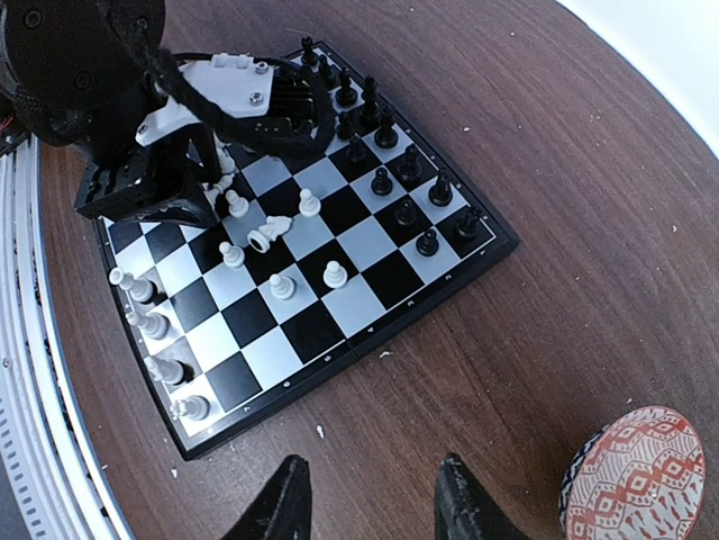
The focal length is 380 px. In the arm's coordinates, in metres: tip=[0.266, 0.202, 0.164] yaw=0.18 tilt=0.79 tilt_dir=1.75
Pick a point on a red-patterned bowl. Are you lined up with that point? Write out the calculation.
Red-patterned bowl: pixel (633, 484)
Going straight down, the gripper lands at: (372, 436)
Gap right in the picture: about 0.187 m
Gap up in the picture: about -0.060 m
Picture right, in the arm's axes = (cos(yaw), sin(yaw)) = (cos(0.18), sin(0.18)) = (0.984, 0.179)
Picture up, in the arm's axes = (-sin(yaw), cos(yaw)) = (-0.179, 0.984)
Move = gap right * picture right + gap up * picture up = 0.187 * (0.984, 0.179) + (-0.060) * (-0.179, 0.984) = (0.195, -0.026) m
Target = tip + move = (0.266, 0.202) + (0.195, -0.026) = (0.461, 0.176) m
Distance to move = sqrt(0.195^2 + (-0.026)^2) = 0.197 m
Lined up (within 0.02 m)? 0.197 >= 0.02, so no
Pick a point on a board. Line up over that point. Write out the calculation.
Board: pixel (255, 351)
Going straight down, the gripper lands at: (372, 436)
Gap right in the picture: about -0.076 m
Gap up in the picture: about 0.056 m
Picture right, in the arm's axes = (cos(yaw), sin(yaw)) = (cos(0.18), sin(0.18)) = (0.984, 0.179)
Picture up, in the arm's axes = (-sin(yaw), cos(yaw)) = (-0.179, 0.984)
Move = gap right * picture right + gap up * picture up = -0.076 * (0.984, 0.179) + 0.056 * (-0.179, 0.984) = (-0.085, 0.042) m
Target = tip + move = (0.266, 0.202) + (-0.085, 0.042) = (0.181, 0.244) m
Distance to move = sqrt((-0.085)^2 + 0.042^2) = 0.095 m
Lined up already (within 0.02 m)? 0.095 >= 0.02, so no
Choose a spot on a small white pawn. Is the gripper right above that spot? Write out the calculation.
Small white pawn: pixel (153, 323)
Going straight down, the gripper lands at: (372, 436)
Gap right in the picture: about -0.153 m
Gap up in the picture: about 0.071 m
Picture right, in the arm's axes = (cos(yaw), sin(yaw)) = (cos(0.18), sin(0.18)) = (0.984, 0.179)
Picture up, in the arm's axes = (-sin(yaw), cos(yaw)) = (-0.179, 0.984)
Move = gap right * picture right + gap up * picture up = -0.153 * (0.984, 0.179) + 0.071 * (-0.179, 0.984) = (-0.163, 0.042) m
Target = tip + move = (0.266, 0.202) + (-0.163, 0.042) = (0.103, 0.244) m
Distance to move = sqrt((-0.163)^2 + 0.042^2) = 0.168 m
Lined up (within 0.02 m)? 0.168 >= 0.02, so no
